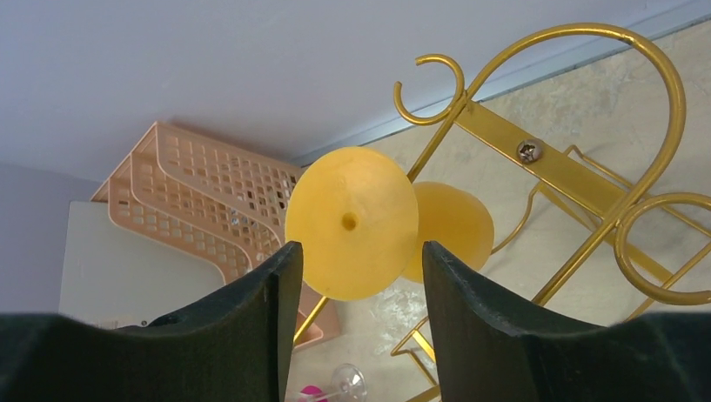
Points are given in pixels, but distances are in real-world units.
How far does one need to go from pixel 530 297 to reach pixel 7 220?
88.3cm

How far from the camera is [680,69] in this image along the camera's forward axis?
387 millimetres

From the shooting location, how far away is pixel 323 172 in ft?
0.620

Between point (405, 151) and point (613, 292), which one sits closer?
point (613, 292)

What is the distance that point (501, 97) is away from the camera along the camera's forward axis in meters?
0.508

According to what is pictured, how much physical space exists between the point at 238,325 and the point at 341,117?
0.542m

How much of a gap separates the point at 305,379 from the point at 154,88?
50.2 centimetres

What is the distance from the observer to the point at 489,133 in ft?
0.523

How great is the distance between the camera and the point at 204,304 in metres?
0.085

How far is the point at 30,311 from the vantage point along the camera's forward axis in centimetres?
69.1

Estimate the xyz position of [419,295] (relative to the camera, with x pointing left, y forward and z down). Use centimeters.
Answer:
(-9.0, 53.2, 13.4)

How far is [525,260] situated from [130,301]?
593 mm

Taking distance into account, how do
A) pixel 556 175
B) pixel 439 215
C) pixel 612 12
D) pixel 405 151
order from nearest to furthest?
pixel 556 175
pixel 439 215
pixel 612 12
pixel 405 151

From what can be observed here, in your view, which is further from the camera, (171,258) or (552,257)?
(171,258)

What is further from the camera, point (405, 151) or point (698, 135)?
point (405, 151)

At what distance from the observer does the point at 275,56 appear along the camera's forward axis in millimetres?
446

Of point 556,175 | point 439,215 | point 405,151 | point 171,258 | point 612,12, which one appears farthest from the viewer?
point 171,258

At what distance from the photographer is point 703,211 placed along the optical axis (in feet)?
1.168

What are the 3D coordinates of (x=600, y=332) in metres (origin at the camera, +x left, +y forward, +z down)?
(-0.027, 0.040, 0.014)

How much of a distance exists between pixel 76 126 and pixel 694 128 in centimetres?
79.5

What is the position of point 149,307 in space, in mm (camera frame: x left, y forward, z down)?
(337, 620, 174)

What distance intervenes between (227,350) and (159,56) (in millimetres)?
460

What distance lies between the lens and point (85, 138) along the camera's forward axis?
619 millimetres
